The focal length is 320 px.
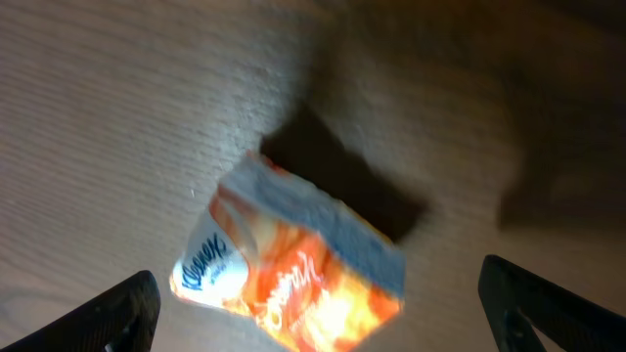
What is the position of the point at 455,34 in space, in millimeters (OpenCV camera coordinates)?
(40, -39, 88)

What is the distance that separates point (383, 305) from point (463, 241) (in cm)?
4.2

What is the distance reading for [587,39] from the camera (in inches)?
3.22

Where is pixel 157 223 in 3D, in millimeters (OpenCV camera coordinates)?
(-69, 22, 143)

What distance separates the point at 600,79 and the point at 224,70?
11.0cm

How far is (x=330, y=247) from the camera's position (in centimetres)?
9.4

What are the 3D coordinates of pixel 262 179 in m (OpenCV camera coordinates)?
(-0.015, 0.001, 0.097)

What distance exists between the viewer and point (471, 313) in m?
0.13

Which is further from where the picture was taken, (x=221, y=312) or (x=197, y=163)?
(x=221, y=312)

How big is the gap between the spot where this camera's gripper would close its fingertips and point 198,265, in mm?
36

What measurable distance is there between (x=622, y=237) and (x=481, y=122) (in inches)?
2.37

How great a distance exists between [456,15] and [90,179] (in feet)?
0.51

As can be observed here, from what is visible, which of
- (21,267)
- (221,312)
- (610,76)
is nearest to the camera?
(610,76)

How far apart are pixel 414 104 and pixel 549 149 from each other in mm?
42

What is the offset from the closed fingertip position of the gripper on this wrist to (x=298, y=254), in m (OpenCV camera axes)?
(-0.003, -0.011, 0.000)

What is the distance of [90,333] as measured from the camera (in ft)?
0.23

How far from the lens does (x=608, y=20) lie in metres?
0.08

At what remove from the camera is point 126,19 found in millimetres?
106

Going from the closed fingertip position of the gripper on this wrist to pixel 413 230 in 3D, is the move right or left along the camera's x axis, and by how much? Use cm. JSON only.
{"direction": "right", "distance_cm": 3.8}

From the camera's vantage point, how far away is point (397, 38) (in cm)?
9.1

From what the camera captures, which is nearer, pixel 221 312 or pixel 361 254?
pixel 361 254

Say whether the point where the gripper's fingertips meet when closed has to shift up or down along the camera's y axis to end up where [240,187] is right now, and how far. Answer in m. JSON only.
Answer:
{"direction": "up", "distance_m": 0.031}

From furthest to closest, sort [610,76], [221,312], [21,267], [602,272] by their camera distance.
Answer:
[21,267]
[221,312]
[602,272]
[610,76]

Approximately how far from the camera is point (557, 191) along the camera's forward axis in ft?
0.33

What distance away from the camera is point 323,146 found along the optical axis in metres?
0.11

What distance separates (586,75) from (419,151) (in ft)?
0.15
